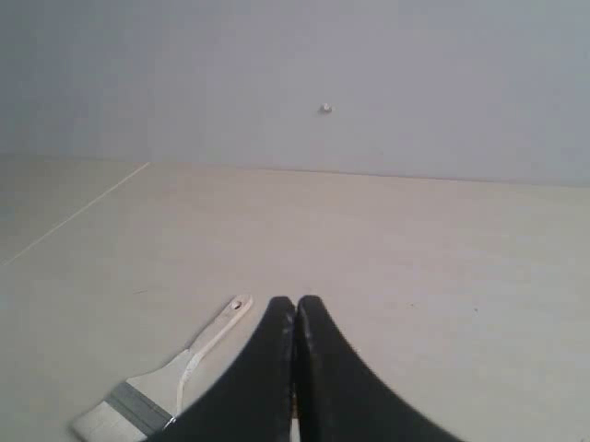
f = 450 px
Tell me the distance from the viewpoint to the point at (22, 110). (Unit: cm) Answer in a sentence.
The depth is 110.1 cm.

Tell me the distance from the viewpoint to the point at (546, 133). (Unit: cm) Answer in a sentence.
The depth is 59.3 cm.

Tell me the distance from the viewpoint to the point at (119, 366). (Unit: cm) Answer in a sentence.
The depth is 52.8 cm.

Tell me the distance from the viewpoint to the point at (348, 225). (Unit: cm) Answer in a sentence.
The depth is 65.8 cm.

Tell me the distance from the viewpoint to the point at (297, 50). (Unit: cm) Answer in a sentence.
The depth is 68.7 cm.

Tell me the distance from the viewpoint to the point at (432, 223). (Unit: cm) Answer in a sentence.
The depth is 61.7 cm.

